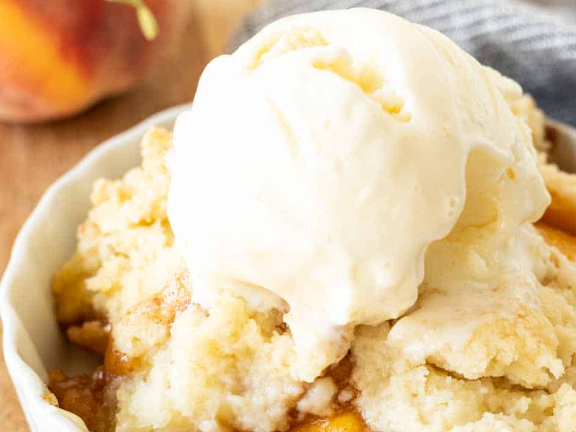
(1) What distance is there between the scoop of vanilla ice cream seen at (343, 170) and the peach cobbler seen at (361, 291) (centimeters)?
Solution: 2.0 centimeters
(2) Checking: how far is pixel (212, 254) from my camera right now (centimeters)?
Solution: 30.5 centimeters
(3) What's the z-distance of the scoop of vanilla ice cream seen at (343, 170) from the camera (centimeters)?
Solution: 29.5 centimeters
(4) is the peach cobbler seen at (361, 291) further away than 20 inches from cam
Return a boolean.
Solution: False
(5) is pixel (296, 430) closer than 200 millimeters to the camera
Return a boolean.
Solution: False
